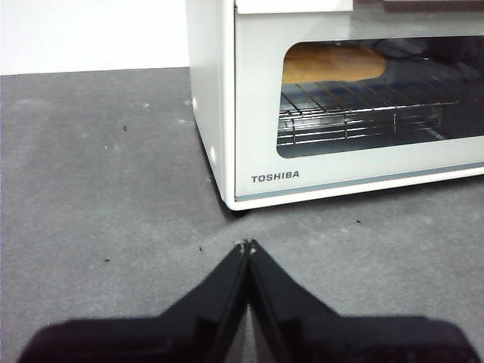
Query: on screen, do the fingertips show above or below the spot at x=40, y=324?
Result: In the camera image, the fingertips are above the spot at x=40, y=324.
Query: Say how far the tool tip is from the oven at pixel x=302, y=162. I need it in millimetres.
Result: 166 millimetres from the fingertips.
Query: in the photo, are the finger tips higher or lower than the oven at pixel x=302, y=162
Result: In the photo, the finger tips appear lower than the oven at pixel x=302, y=162.
